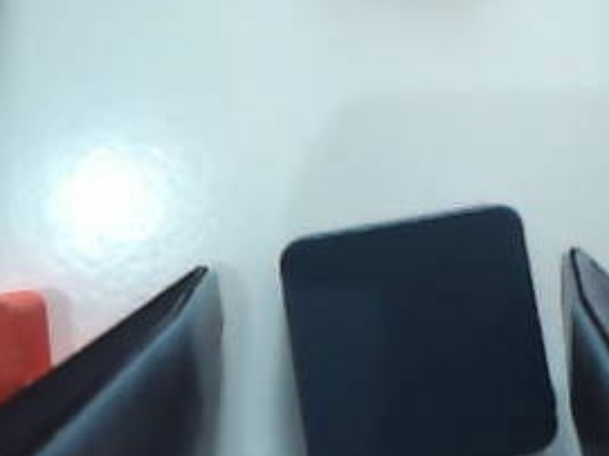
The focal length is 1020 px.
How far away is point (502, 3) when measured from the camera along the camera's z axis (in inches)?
5.83

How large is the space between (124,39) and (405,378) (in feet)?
0.209

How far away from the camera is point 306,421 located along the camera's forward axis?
139 mm

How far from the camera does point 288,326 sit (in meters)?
0.140

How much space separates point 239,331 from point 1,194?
1.55 inches

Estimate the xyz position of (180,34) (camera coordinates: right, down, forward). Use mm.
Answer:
(-18, -28, 152)

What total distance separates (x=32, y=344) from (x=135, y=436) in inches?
2.19

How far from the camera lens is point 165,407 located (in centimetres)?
10.4

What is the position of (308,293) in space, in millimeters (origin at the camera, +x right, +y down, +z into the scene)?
(1, 9, 140)

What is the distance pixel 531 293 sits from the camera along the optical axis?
0.137m

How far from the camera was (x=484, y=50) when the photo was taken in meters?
0.149

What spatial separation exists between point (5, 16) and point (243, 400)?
66 millimetres

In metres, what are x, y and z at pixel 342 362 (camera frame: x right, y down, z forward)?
(0.005, 0.018, 0.139)

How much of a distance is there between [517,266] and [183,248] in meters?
0.049

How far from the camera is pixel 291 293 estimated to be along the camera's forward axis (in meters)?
0.140

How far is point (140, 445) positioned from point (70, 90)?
72 millimetres

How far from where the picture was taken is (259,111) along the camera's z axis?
5.98 inches

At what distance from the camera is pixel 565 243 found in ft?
0.486
